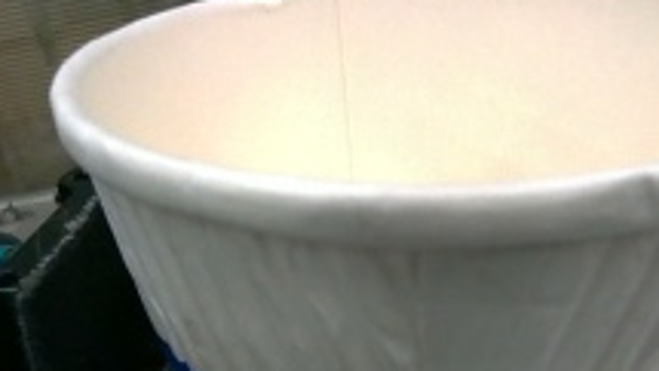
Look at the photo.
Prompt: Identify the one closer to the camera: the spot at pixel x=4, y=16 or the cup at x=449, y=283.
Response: the cup at x=449, y=283

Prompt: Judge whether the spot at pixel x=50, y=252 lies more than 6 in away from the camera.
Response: no

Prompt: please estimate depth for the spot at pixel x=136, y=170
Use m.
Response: approx. 0.054 m

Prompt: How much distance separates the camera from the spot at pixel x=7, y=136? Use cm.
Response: approx. 259.3 cm

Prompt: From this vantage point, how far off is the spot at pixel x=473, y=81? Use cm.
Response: approx. 11.5 cm

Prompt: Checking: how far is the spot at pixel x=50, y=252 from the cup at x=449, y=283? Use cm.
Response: approx. 5.2 cm

